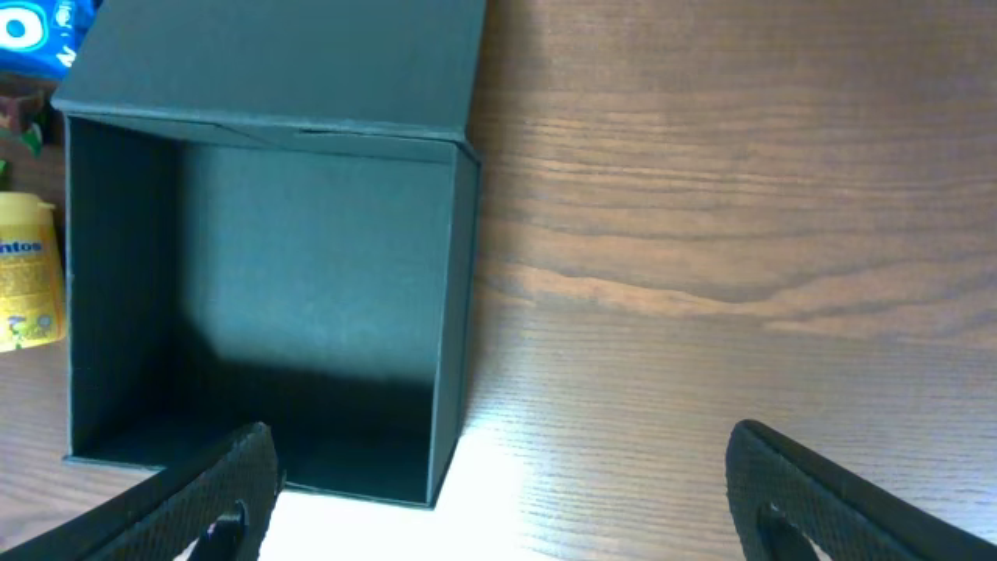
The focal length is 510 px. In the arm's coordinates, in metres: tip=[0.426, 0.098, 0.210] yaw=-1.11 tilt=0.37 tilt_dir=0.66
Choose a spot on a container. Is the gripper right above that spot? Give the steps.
Container: pixel (33, 301)
Spot straight below the gripper: (522, 309)
Offset right in the picture ≈ -0.295 m
Offset up in the picture ≈ 0.005 m
Picture right, in the arm's axes = (cos(yaw), sin(yaw)) = (cos(-1.11), sin(-1.11)) = (0.445, -0.896)
Picture up, in the arm's axes = (-sin(yaw), cos(yaw)) = (0.896, 0.445)
Move = offset right · picture right + offset up · picture up = -0.295 · (0.445, -0.896) + 0.005 · (0.896, 0.445) = (-0.127, 0.267) m
Goal = tip + move = (0.426, 0.098) + (-0.127, 0.267) = (0.299, 0.365) m
Distance to move = √((-0.127)² + 0.267²) = 0.296 m
Lined up (within 0.02 m)? 0.296 ≥ 0.02, so no
